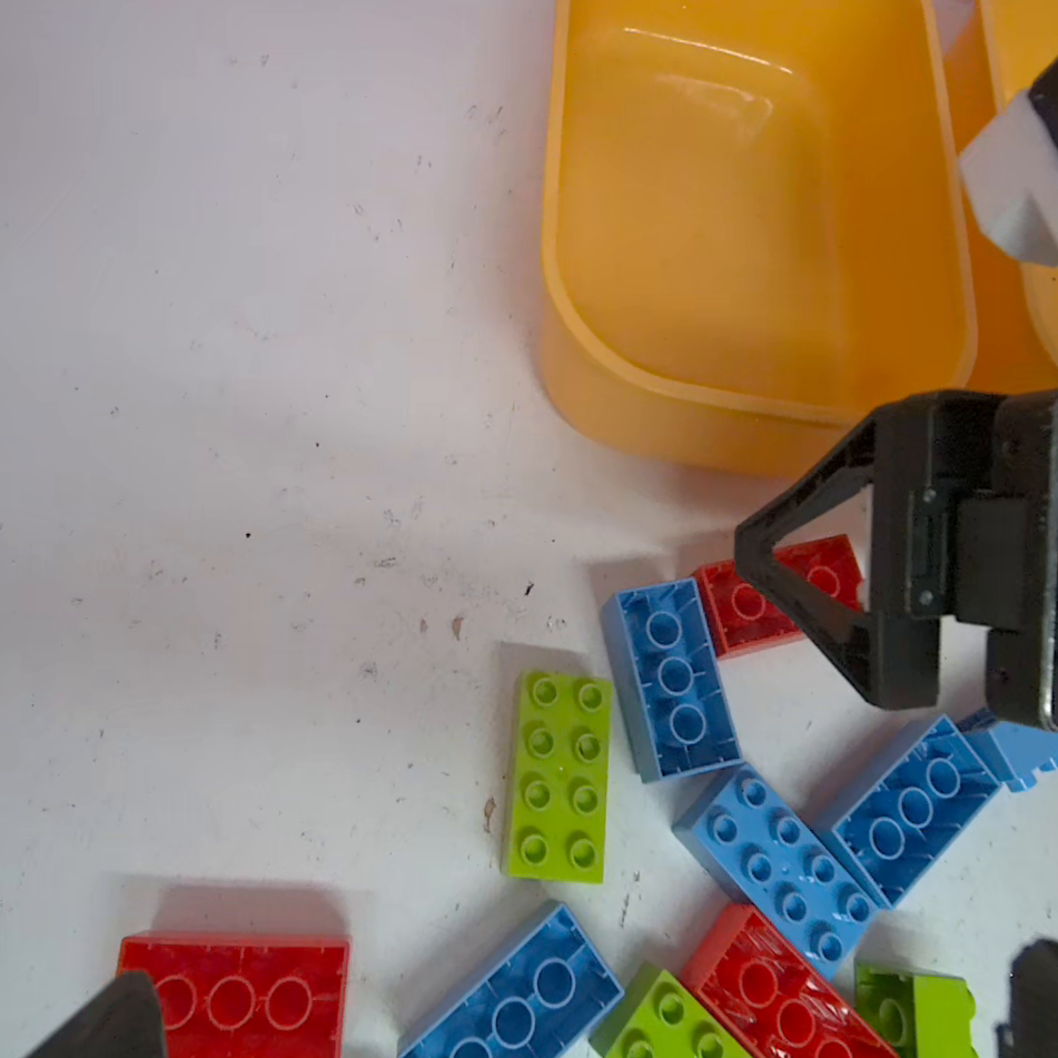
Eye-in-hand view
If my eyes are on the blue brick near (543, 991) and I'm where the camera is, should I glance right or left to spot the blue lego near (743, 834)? right
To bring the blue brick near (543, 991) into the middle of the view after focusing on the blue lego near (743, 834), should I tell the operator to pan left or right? left
